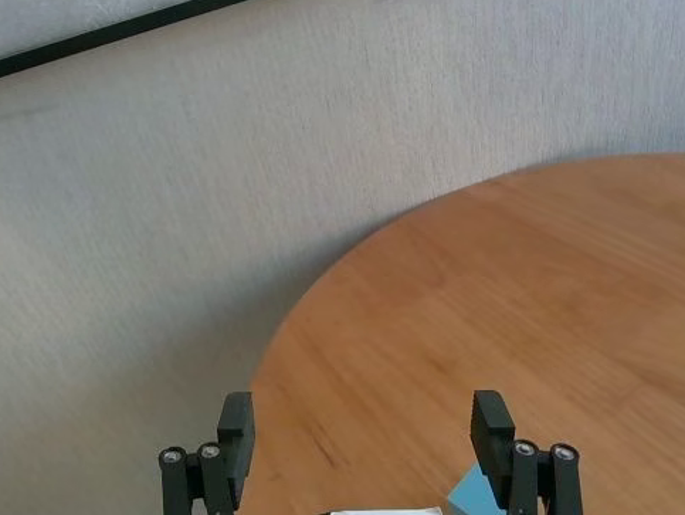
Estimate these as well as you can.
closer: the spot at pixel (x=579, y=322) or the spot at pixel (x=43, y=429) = The spot at pixel (x=579, y=322)
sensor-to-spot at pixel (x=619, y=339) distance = 15 in
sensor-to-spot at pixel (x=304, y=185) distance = 21 in
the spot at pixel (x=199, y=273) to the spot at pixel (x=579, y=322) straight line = 14 in
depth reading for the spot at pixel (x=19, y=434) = 24 in
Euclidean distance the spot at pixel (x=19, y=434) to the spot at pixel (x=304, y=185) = 17 in
